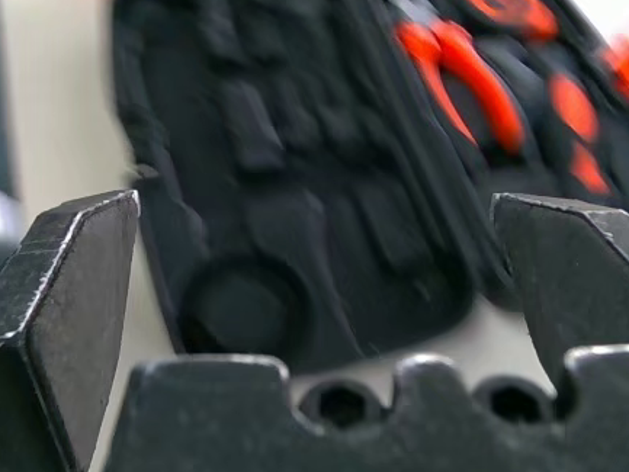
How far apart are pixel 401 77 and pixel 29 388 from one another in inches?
10.74

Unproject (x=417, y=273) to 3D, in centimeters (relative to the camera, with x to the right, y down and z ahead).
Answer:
(4.6, 1.6, 26.4)

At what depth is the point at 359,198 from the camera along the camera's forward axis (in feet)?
0.899

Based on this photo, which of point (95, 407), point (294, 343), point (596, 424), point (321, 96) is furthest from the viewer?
point (321, 96)

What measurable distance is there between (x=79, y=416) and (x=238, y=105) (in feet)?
0.783

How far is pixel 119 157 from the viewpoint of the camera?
0.925 ft

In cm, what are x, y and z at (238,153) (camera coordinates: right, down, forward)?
(-3.7, -4.1, 27.9)

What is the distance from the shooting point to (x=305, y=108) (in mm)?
296

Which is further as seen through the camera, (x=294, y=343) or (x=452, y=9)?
(x=452, y=9)

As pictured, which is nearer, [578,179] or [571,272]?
[571,272]

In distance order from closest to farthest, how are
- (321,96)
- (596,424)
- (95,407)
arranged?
(596,424) → (95,407) → (321,96)

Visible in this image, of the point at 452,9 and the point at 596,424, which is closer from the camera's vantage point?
the point at 596,424

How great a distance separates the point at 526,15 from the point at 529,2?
0.016m

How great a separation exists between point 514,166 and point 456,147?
1.20 inches

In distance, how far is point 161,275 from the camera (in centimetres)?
24.9

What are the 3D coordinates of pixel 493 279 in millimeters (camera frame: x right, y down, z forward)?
(79, 19, 262)

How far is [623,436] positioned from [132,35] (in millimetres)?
310

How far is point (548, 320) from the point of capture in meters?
0.089

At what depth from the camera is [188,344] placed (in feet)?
0.782

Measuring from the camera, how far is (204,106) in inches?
11.49

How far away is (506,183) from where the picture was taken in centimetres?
28.0

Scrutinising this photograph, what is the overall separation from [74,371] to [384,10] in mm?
307

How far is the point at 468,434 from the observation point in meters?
0.049
